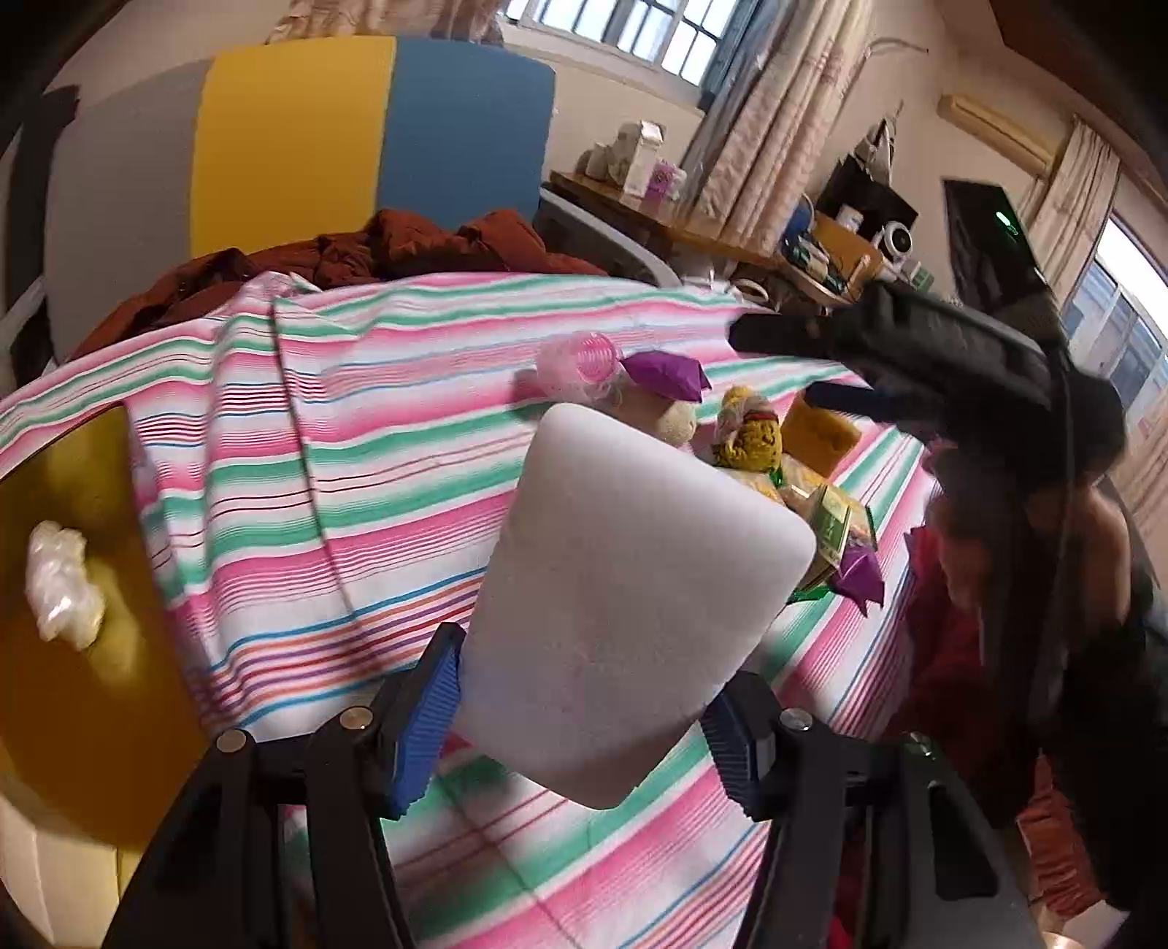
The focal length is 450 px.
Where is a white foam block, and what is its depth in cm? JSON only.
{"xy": [639, 574], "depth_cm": 8.4}
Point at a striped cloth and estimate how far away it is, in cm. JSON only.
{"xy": [326, 452], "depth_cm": 23.0}
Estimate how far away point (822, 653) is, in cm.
25.0
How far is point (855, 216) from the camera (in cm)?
153.3
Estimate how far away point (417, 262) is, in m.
0.503
